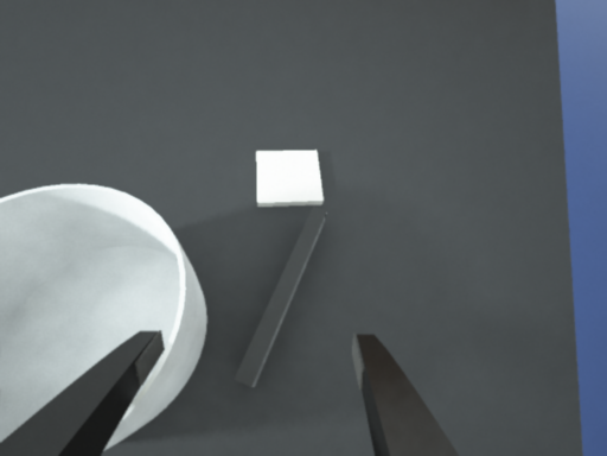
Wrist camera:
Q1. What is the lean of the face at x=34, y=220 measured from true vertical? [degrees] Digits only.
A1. 3

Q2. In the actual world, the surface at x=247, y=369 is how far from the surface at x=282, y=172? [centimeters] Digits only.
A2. 14

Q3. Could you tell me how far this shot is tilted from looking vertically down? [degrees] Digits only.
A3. 28

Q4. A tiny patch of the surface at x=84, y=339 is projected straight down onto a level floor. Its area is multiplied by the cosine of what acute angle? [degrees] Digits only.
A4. 0

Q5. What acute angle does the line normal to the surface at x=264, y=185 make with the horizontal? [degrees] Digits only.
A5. 90

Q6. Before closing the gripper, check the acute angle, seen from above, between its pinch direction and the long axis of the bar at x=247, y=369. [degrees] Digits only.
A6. 69

